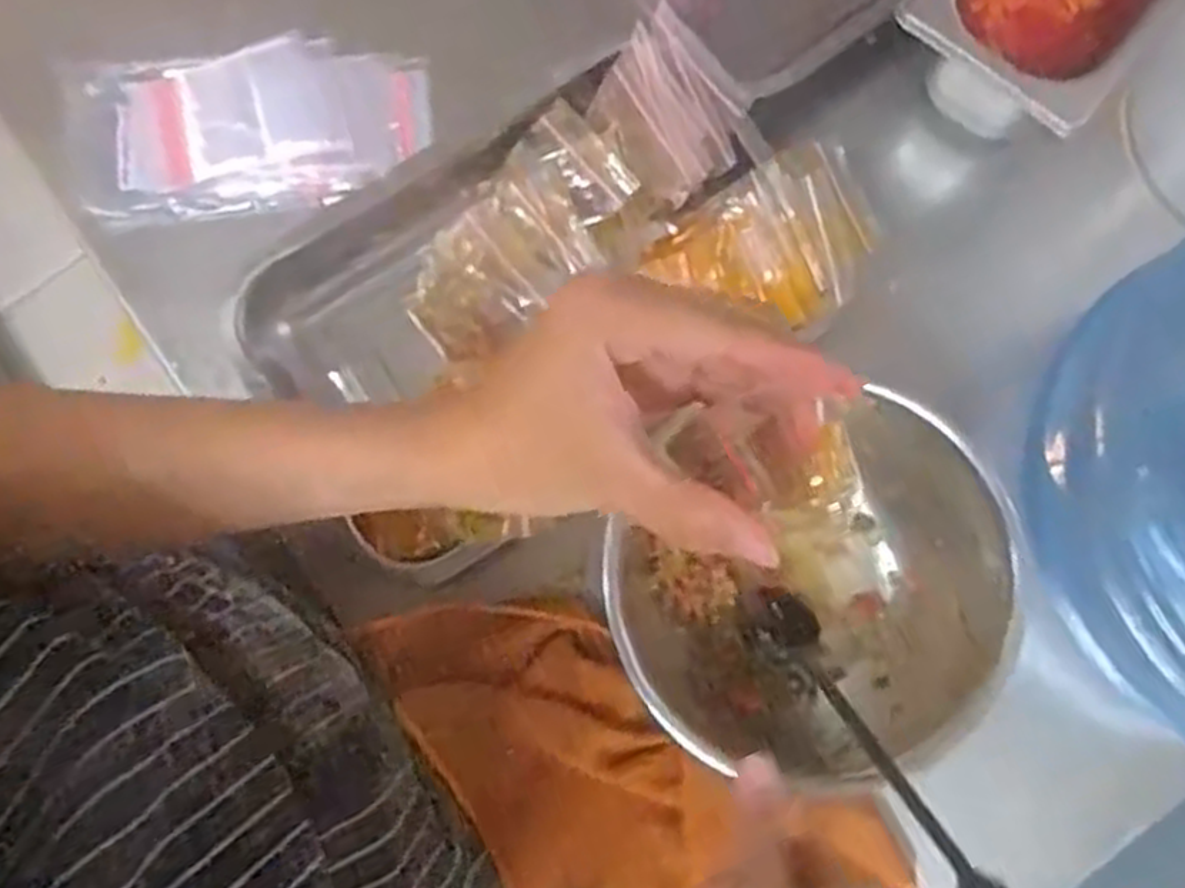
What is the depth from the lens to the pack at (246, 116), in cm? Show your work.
Edges: (69, 161), (432, 100)
Real span across the line of sight ~ 21.9 cm
Apparent span = sqrt((432 - 69)**2 + (161 - 100)**2) = 368 px
Focal length ~ 1010 px
Depth = focal length * real span / apparent span = 1010 * 21.9 / 368 = 60.1 cm
